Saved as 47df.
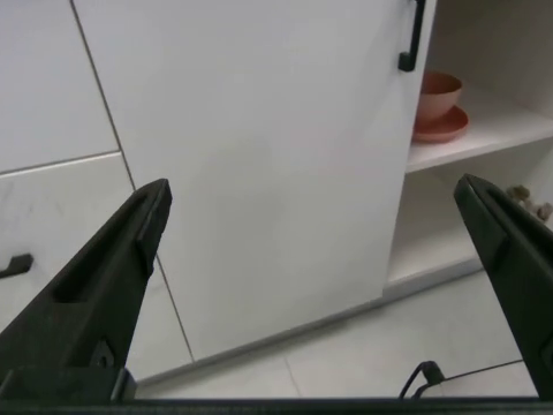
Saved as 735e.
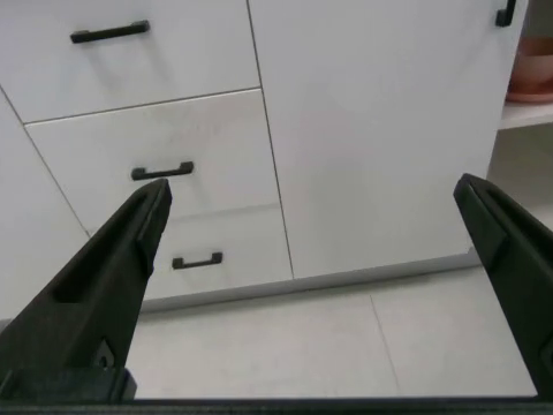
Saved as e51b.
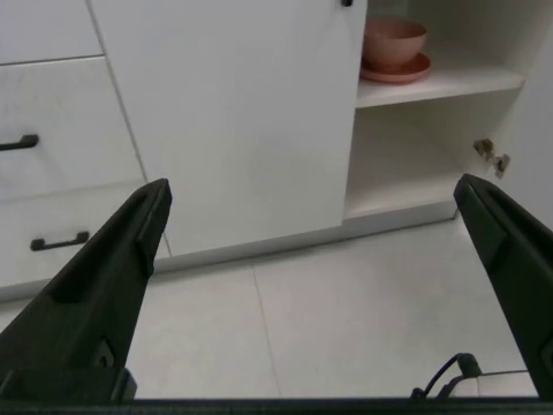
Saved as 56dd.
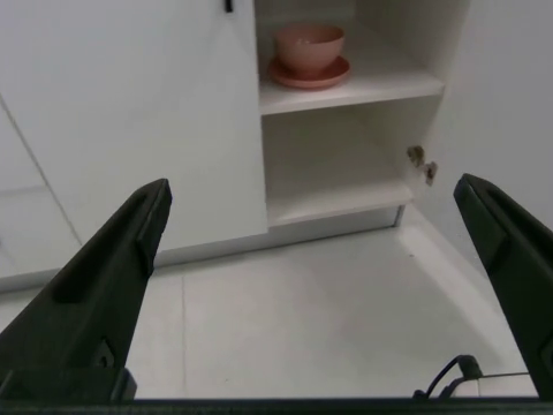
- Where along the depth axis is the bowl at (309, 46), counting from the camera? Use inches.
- Around 27.2in.
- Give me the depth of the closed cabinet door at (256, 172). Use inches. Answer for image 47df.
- Around 18.8in.
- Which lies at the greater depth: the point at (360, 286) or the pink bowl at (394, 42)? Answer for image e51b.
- The point at (360, 286).
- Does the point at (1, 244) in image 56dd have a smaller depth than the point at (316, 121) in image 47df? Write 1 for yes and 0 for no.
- 0
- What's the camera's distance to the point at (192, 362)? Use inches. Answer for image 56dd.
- Around 28.9in.
